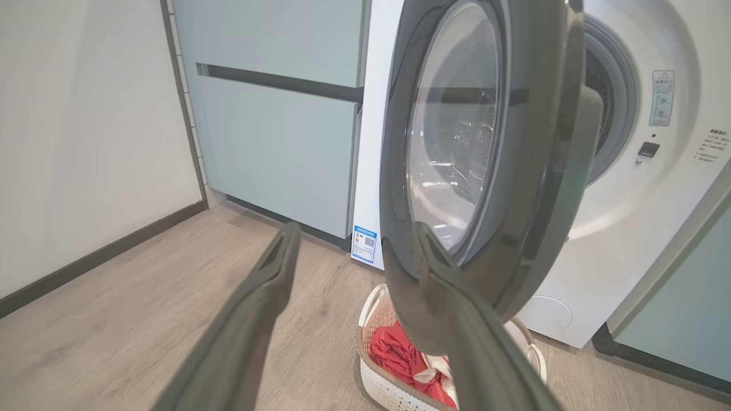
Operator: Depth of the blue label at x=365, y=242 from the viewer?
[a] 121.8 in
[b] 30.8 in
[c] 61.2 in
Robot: [b] 30.8 in
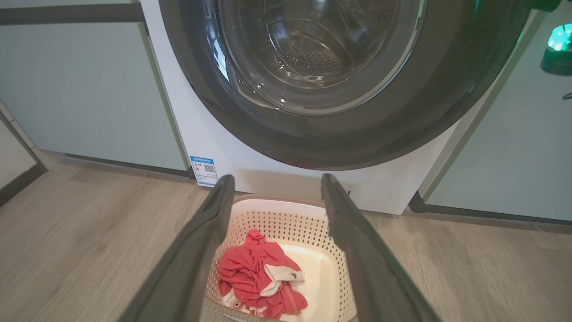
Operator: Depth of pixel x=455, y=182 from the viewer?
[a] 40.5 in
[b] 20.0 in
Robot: [b] 20.0 in
